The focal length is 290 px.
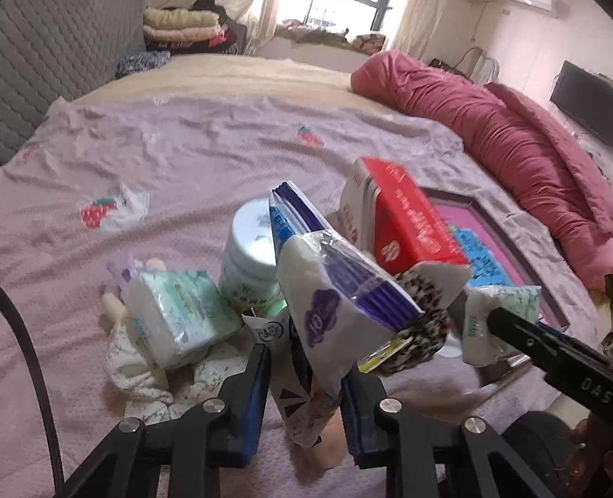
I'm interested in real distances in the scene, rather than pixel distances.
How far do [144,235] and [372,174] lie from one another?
0.794ft

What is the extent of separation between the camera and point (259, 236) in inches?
6.35

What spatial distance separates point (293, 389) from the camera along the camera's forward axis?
113 mm

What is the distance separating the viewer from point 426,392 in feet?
0.67

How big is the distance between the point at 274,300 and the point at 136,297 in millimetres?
98

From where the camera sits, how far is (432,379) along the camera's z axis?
0.22 meters

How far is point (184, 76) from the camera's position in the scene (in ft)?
2.72

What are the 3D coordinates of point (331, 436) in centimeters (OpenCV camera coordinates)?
(1.5, 11.1, 14.4)

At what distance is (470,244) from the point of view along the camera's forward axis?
1.295 ft

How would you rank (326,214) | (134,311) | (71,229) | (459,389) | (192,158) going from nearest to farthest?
1. (134,311)
2. (459,389)
3. (71,229)
4. (326,214)
5. (192,158)

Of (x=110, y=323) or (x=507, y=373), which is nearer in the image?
(x=110, y=323)

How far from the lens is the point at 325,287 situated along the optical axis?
0.267 feet

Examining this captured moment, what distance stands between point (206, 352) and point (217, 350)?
1.0 centimetres

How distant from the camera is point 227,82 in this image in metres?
0.81

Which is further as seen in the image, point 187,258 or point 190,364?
point 187,258

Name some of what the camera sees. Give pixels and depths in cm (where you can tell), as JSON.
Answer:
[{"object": "grey quilted headboard", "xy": [29, 67]}, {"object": "rolled red quilt", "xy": [515, 136], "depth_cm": 67.6}, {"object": "floral cloth doll", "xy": [139, 369], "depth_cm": 13.5}, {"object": "purple-and-white tissue pack", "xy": [334, 294], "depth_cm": 8.0}, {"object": "white jar", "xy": [251, 257], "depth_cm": 15.3}, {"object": "pink strawberry-print blanket", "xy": [167, 146], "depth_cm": 41.2}]

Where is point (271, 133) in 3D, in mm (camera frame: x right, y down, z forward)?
(-65, -218, 503)

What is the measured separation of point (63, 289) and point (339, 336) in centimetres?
24.8
